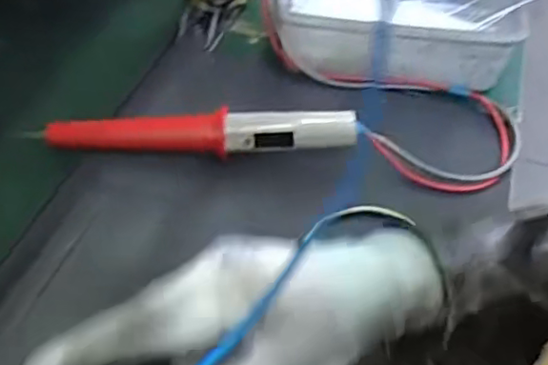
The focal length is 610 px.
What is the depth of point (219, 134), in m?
0.490
